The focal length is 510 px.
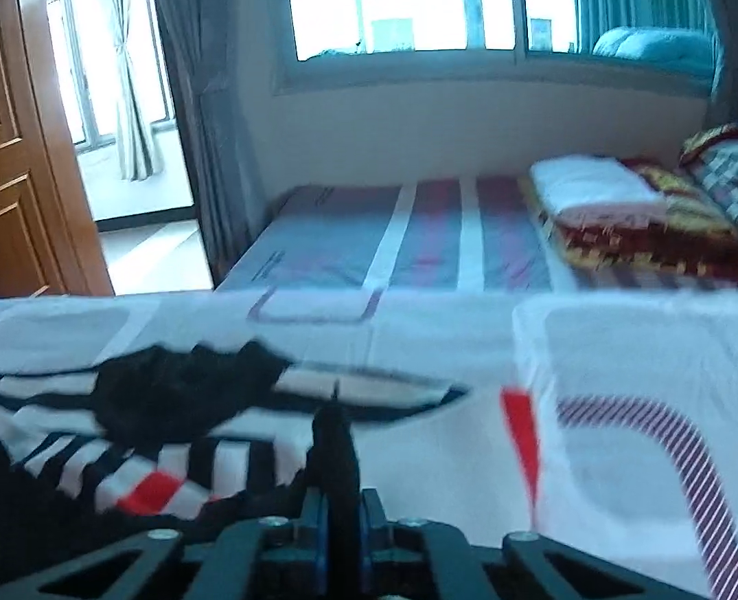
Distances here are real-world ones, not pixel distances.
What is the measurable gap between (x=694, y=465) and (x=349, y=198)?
4.925ft

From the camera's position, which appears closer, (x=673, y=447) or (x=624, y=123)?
(x=673, y=447)

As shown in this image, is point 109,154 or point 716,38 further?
point 109,154

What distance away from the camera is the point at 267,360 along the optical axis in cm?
34.0

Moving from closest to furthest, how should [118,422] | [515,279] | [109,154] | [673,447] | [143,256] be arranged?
[673,447]
[118,422]
[515,279]
[143,256]
[109,154]

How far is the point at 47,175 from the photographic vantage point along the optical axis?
190.7 centimetres

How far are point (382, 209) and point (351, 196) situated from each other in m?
0.19

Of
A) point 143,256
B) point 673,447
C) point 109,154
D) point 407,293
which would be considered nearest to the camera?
point 673,447

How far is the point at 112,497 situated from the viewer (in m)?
0.22

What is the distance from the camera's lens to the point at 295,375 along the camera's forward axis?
326 millimetres

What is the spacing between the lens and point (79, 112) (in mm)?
3175

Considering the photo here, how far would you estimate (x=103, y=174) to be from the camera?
10.924 ft

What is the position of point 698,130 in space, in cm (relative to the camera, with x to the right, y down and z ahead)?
(121.5, -68.1, 155.7)

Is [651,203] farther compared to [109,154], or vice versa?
[109,154]

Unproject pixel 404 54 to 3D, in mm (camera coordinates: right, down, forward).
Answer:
(128, -855, 1637)

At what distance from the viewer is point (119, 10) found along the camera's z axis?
2.81 metres

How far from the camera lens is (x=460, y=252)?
121.0 cm

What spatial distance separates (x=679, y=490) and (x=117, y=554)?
0.27m

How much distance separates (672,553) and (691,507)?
0.112 ft

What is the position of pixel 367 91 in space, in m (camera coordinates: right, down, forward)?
(0.001, -0.725, 1.680)

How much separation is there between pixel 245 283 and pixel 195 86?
91.1 cm

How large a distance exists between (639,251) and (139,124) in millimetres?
3219

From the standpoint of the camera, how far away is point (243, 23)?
62.67 inches
